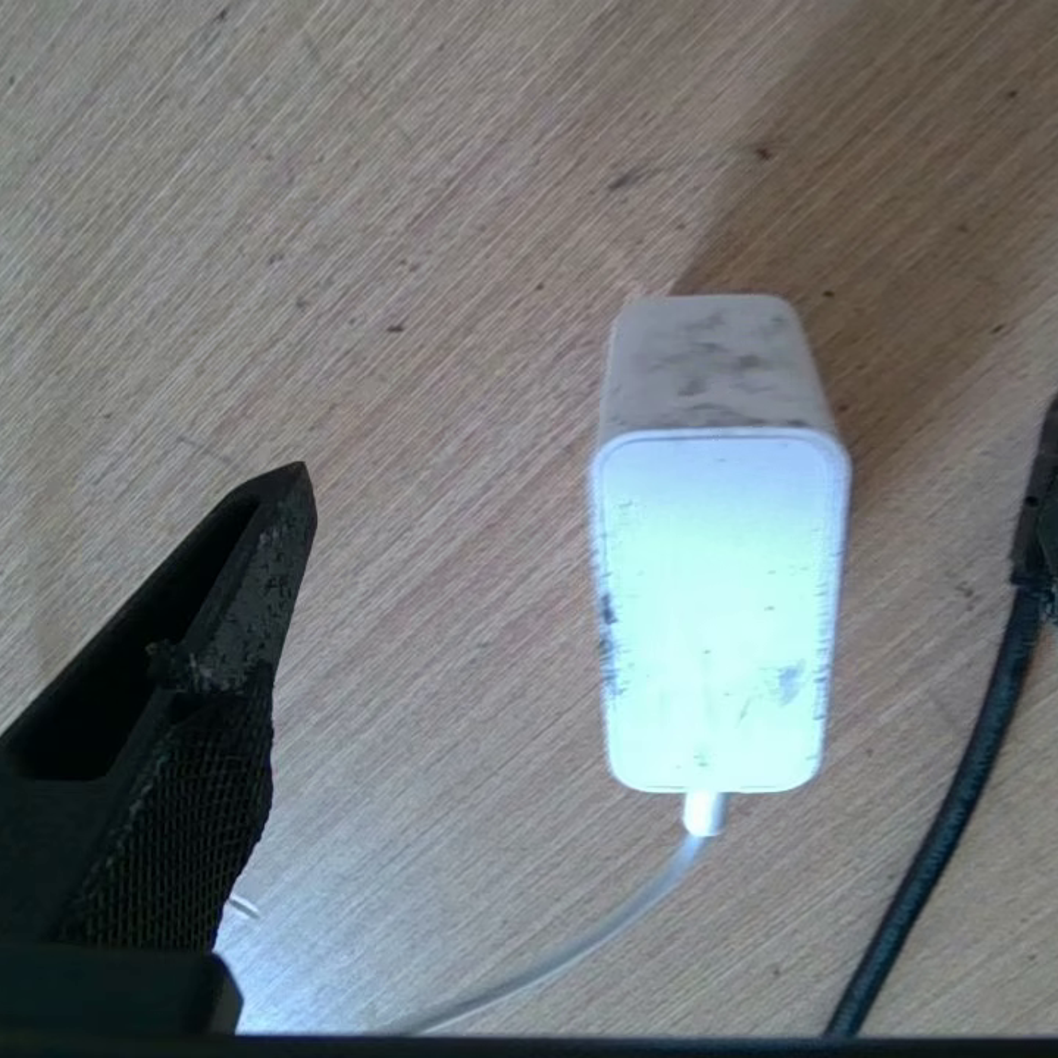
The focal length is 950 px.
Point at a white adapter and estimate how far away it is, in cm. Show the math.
Pixel: (720, 460)
Opposite edges: (592, 544), (844, 544)
Size in pixels = 844 − 592 = 252 px
Real size ≈ 2.4 cm
Distance from the camera = focal length × real size ÷ size in pixels = 950 × 2.4 ÷ 252 = 9.0 cm
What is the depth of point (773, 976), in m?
0.184
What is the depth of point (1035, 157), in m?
0.140
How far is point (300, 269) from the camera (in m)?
0.156
